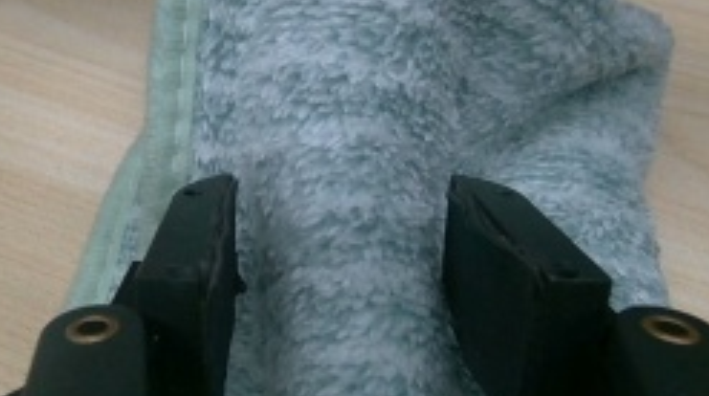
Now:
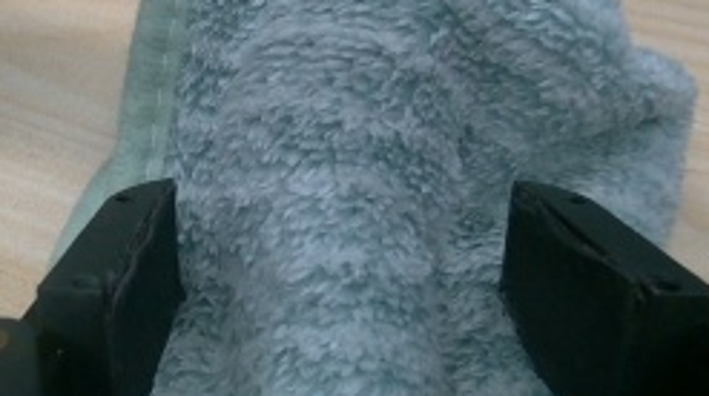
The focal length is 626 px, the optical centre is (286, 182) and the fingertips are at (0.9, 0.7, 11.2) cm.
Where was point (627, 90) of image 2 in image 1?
[613, 45]
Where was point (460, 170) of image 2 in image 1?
[457, 120]
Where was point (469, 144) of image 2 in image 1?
[464, 96]
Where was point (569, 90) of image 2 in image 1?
[560, 45]
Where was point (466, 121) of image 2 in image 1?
[462, 73]
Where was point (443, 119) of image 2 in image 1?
[443, 71]
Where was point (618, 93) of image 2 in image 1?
[606, 48]
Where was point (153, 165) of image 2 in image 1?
[181, 126]
